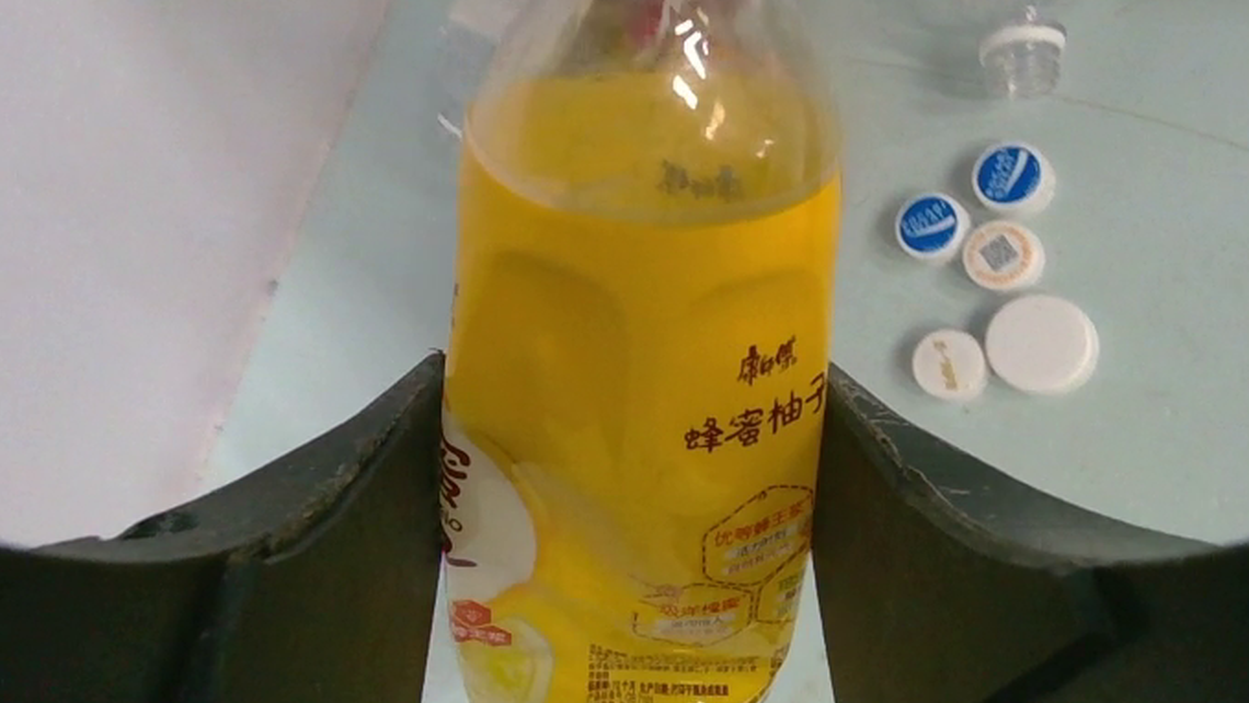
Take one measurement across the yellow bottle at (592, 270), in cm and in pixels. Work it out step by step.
Real size ≈ 4.9 cm
Edges: (458, 261), (832, 288)
Size in pixels = √((832 − 458)² + (288 − 261)²) = 375 px
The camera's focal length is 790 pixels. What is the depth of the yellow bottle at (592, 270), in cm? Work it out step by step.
Depth = focal length × real size / size in pixels = 790 × 4.9 / 375 = 10.3 cm
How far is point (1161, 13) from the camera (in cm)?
31.1
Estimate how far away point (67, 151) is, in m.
0.550
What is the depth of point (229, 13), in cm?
58.9
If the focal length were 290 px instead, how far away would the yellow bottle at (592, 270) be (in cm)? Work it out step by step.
Depth = focal length × real size / size in pixels = 290 × 4.9 / 375 = 3.8 cm
